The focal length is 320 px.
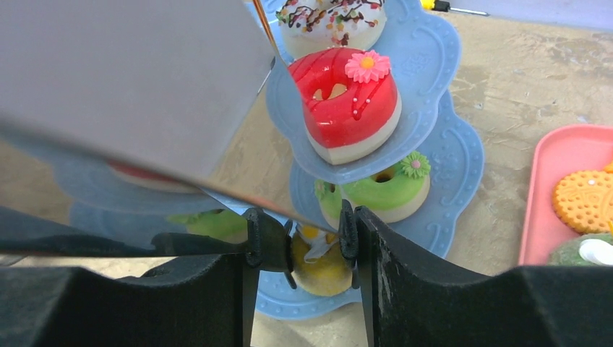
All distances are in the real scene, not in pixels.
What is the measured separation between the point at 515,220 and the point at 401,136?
131 mm

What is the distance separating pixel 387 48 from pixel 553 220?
161 millimetres

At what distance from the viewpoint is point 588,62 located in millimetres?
271

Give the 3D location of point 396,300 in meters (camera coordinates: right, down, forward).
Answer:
(0.021, 0.030, 0.077)

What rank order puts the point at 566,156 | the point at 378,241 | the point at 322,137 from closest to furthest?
the point at 378,241
the point at 322,137
the point at 566,156

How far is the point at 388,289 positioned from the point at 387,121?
0.279 feet

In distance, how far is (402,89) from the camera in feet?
0.559

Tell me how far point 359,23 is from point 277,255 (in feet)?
0.440

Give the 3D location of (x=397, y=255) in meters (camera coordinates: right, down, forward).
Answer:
(0.023, 0.021, 0.086)

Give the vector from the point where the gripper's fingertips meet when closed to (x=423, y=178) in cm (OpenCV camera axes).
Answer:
(8.3, -1.5, 7.9)

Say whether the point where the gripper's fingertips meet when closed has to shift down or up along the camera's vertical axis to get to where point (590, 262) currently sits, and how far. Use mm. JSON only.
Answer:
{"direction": "down", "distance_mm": 30}

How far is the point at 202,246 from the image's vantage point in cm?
8.3

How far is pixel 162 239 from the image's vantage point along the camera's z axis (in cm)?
6.9

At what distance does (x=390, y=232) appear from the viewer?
0.350 feet

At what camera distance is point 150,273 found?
0.072 m

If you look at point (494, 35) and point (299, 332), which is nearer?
point (299, 332)

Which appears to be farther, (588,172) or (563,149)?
(563,149)

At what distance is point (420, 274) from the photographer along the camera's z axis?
2.70 inches

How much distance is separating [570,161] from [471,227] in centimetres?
8.8

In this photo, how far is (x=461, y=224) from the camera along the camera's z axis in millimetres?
229

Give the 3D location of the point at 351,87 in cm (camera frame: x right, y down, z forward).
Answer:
(1.8, -4.2, 14.3)

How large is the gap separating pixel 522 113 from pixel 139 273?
0.361 metres

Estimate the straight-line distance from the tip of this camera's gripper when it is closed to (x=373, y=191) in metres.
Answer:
0.090

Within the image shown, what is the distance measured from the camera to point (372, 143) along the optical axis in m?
0.146

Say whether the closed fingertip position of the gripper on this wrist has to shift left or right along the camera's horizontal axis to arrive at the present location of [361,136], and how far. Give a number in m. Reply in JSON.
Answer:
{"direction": "right", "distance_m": 0.024}

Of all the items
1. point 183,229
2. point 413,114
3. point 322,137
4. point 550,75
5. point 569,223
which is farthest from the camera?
point 550,75

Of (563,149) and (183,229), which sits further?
(563,149)
